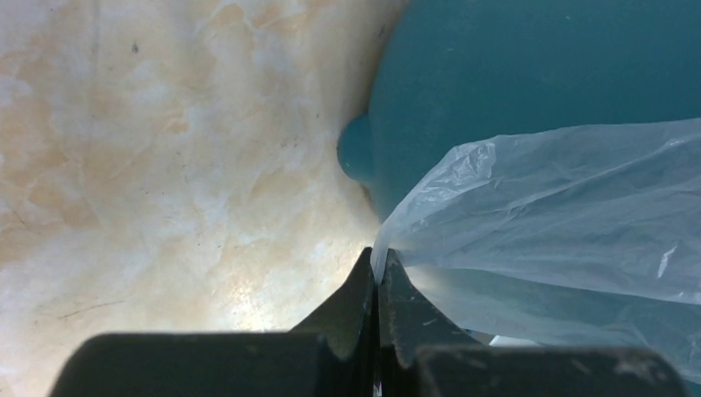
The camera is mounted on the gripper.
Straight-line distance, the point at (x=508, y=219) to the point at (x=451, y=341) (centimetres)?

About 7.8 cm.

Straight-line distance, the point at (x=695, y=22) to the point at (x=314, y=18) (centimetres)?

About 14.0 cm.

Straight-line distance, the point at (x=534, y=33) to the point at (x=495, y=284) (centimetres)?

About 8.8 cm.

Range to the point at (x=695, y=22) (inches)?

It's roughly 4.6 in from the lens.

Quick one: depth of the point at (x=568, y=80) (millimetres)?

It's roughly 138 mm from the lens.

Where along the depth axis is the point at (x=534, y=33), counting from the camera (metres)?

The point at (x=534, y=33) sits about 0.146 m away.

